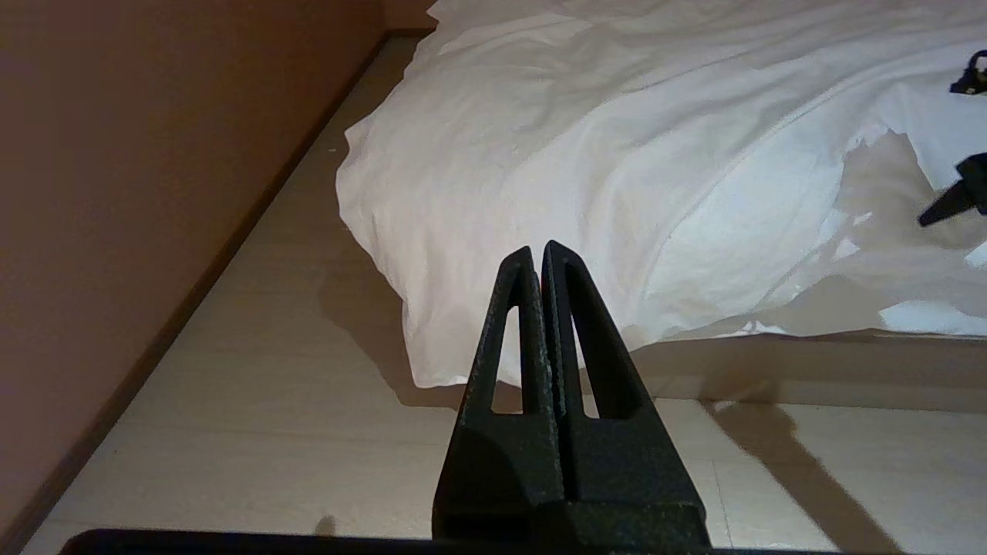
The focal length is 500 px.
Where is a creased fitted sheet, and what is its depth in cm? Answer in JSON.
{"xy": [635, 129], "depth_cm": 60.6}
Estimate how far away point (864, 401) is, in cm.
97.9
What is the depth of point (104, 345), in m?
1.021
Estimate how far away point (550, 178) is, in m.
0.616
